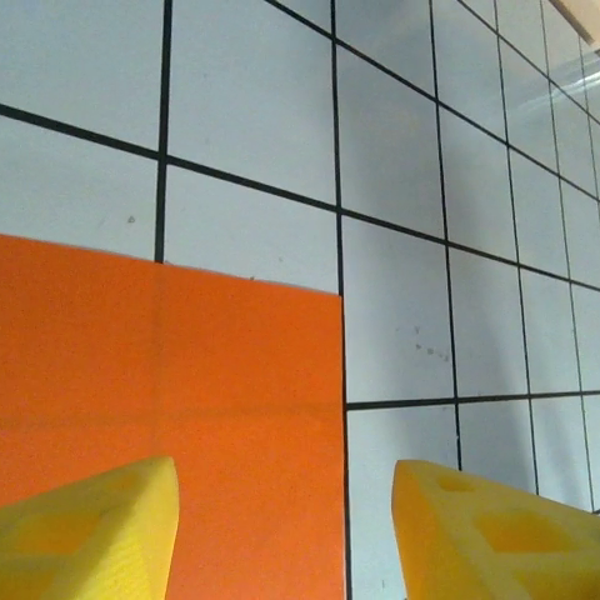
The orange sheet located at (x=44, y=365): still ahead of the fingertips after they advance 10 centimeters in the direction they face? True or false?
False.

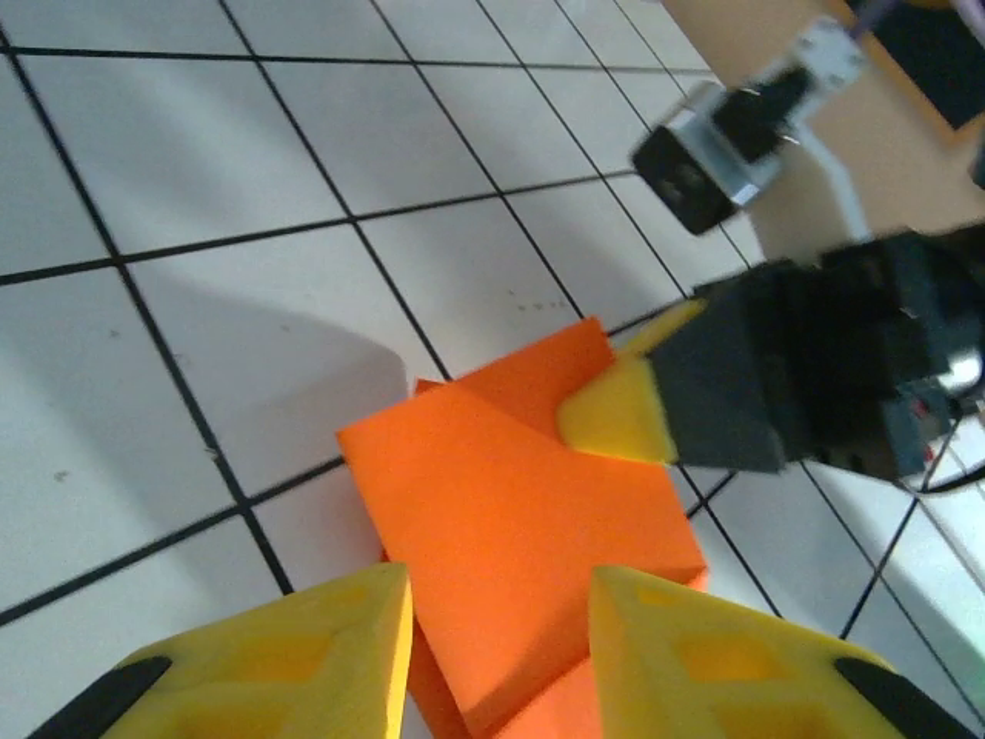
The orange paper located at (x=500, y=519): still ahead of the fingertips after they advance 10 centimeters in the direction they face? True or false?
False.

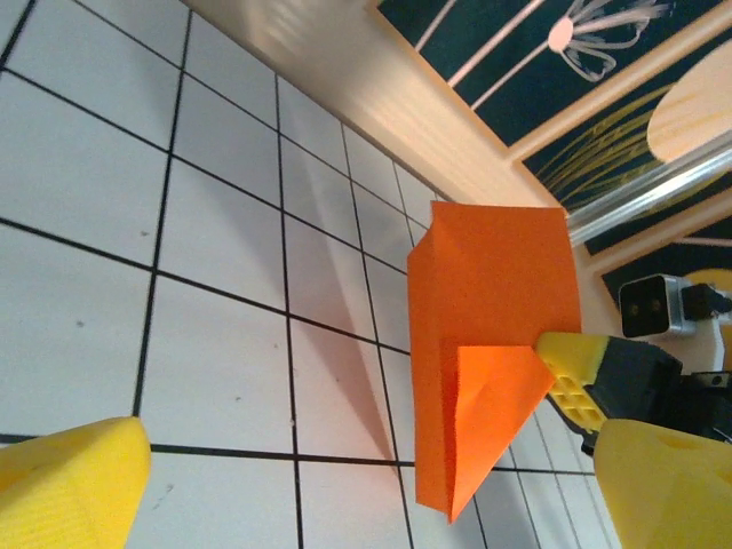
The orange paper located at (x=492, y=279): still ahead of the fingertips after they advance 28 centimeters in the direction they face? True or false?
False.

